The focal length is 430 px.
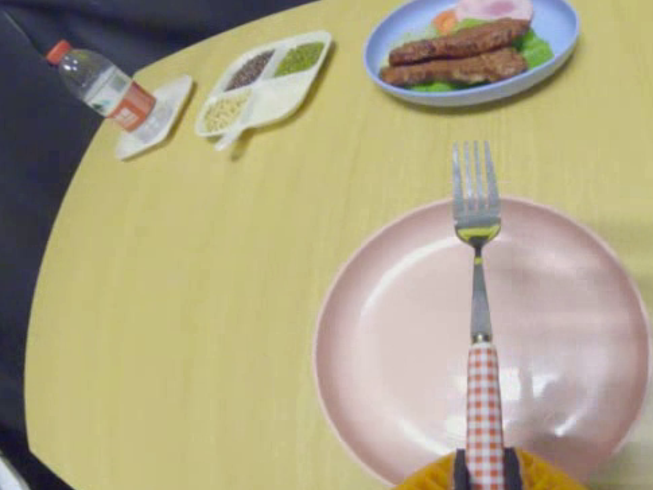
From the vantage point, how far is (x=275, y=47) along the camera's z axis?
47.5 centimetres

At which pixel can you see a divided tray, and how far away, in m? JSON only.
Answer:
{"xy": [268, 85], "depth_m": 0.432}

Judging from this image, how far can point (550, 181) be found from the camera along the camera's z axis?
26.8 cm

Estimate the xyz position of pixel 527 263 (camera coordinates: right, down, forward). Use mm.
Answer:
(121, 12, 242)

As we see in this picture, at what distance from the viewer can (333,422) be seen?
0.773 feet

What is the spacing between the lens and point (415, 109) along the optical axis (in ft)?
1.16

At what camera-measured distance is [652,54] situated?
0.27 meters

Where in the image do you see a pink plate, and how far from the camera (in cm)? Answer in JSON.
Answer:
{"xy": [396, 339], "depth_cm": 26.2}

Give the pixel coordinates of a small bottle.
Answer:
(100,85)

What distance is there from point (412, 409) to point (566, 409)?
90 mm

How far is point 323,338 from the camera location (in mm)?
265

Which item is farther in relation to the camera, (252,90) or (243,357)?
(252,90)

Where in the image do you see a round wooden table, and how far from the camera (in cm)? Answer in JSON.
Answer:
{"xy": [194, 312], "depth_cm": 36.0}

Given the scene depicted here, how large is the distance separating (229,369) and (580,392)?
249mm

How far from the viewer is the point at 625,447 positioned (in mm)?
172

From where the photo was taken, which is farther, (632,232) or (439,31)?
(439,31)

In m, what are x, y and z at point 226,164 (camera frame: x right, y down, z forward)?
(-0.107, -0.090, 0.428)

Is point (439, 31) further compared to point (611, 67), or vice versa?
point (439, 31)

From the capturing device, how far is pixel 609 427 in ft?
0.58

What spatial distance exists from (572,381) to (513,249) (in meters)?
0.10

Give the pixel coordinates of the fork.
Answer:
(477, 312)

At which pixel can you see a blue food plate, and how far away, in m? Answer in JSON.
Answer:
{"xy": [559, 28], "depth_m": 0.312}

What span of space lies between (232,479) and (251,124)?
35.3 cm
